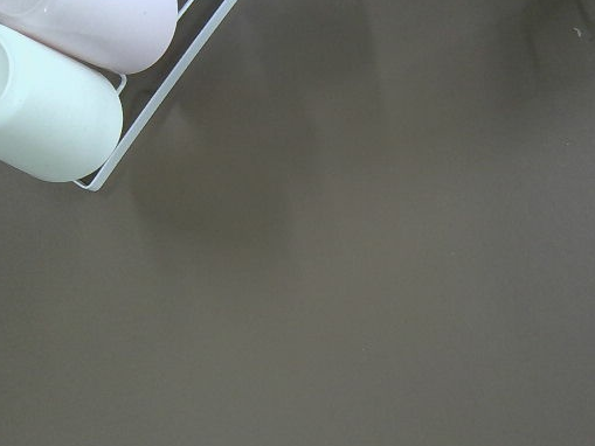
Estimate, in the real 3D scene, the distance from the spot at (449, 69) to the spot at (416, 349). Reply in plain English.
The direct distance between the spot at (449, 69) and the spot at (416, 349) works out to 21.0 centimeters.

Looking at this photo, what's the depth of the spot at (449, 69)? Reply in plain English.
The camera is separated from the spot at (449, 69) by 40.5 centimeters.

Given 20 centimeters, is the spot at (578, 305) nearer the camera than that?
Nope

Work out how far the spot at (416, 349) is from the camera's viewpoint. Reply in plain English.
Seen from the camera, the spot at (416, 349) lies at a depth of 38.7 centimeters.

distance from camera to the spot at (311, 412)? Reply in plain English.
In camera coordinates, the spot at (311, 412) has a depth of 39.0 centimeters.

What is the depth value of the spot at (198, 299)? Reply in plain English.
The spot at (198, 299) has a depth from the camera of 40.5 centimeters.

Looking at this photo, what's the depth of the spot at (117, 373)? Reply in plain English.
From the lens, the spot at (117, 373) is about 40.5 centimeters away.

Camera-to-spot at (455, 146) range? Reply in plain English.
The z-distance from the camera to the spot at (455, 146) is 39.9 centimeters.

